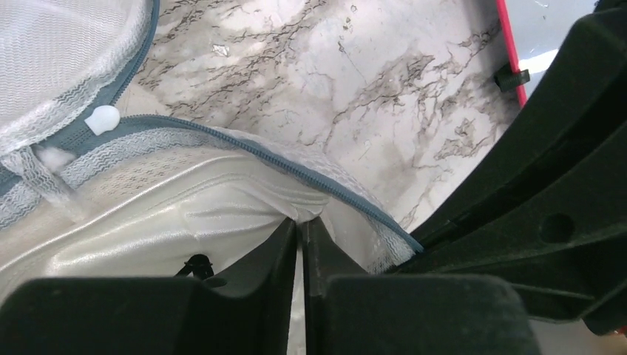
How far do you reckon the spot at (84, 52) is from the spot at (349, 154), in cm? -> 19.4 centimeters
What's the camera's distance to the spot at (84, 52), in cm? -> 17.8 centimeters
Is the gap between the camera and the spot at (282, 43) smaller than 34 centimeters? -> yes
